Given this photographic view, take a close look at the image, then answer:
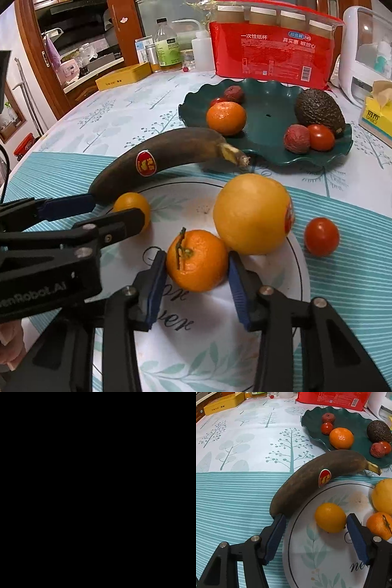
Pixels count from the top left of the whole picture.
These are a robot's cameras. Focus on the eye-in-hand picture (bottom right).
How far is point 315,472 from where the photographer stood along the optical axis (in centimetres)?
12.6

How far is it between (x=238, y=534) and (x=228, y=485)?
7.6cm

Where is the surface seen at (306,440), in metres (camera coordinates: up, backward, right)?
(0.096, -0.214, 0.021)

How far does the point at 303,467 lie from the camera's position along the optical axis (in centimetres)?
13.3

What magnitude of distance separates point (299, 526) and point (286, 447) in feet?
0.453

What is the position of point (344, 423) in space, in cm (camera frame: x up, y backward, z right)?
(17.7, -25.3, 12.7)

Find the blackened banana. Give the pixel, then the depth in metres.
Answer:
(315, 478), 0.126 metres

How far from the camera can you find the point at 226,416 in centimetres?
29.4

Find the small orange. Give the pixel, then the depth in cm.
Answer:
(330, 517), 11.2 cm

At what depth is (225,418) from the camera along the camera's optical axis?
0.944 ft

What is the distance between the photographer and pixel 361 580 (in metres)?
0.093

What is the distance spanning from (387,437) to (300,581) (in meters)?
0.310

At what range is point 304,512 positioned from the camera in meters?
0.142

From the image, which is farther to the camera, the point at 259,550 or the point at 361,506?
the point at 361,506

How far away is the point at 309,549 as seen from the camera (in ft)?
0.391

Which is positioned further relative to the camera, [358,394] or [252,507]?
[358,394]

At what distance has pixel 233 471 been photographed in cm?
17.3

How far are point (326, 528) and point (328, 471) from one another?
0.209 feet

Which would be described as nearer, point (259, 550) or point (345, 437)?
point (259, 550)
